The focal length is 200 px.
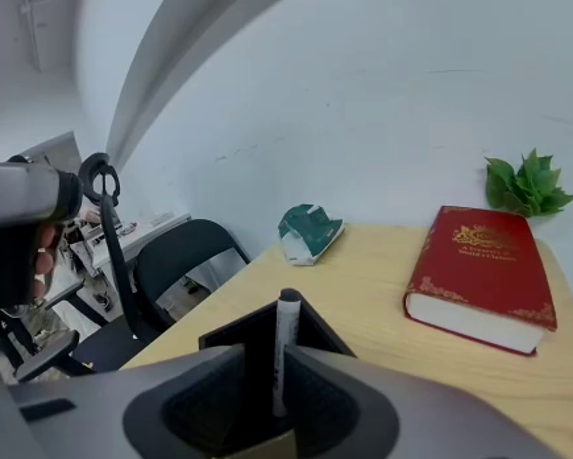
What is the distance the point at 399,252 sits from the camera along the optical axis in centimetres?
36.0

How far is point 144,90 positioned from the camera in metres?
0.757

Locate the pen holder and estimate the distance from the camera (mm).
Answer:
(231,338), 135 mm

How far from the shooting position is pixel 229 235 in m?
0.895

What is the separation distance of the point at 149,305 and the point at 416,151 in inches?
35.05

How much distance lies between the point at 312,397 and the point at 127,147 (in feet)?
6.571

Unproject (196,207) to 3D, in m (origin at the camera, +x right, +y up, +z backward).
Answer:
(-0.490, 0.127, -1.028)

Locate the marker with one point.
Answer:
[287, 319]

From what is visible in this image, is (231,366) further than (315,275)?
No

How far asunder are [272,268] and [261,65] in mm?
533

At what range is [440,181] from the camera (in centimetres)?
36.3

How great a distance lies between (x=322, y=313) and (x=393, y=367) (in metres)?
0.124

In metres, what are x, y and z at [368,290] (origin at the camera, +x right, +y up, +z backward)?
(0.130, -0.094, -0.297)

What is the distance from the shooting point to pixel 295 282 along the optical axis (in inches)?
14.18

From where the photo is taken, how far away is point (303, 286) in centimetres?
34.5

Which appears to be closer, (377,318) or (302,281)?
(377,318)

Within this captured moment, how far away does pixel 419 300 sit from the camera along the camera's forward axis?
0.209 meters

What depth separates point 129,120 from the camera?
1.018m

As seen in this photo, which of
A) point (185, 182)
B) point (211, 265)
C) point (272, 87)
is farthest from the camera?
point (211, 265)
